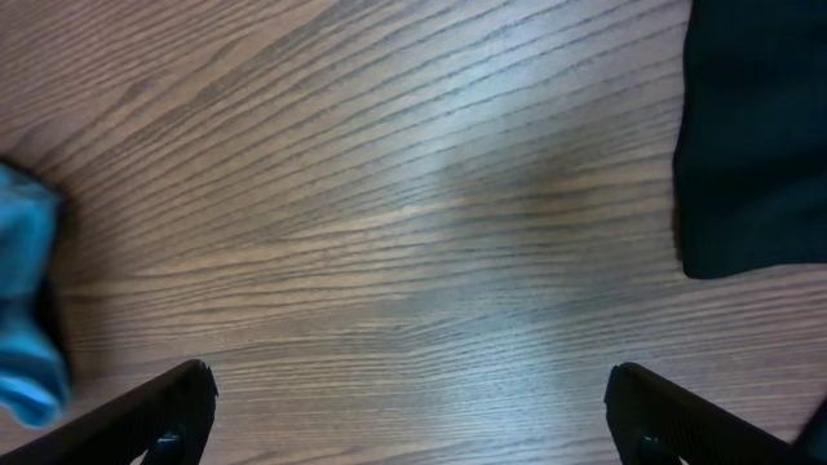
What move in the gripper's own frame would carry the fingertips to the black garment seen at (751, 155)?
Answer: right 157 millimeters / up 23 millimeters / forward 118 millimeters
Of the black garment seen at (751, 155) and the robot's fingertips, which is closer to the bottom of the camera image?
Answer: the robot's fingertips
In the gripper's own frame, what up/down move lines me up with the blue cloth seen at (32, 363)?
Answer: down 160 millimeters
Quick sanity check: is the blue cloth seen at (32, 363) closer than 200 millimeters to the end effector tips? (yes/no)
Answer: no
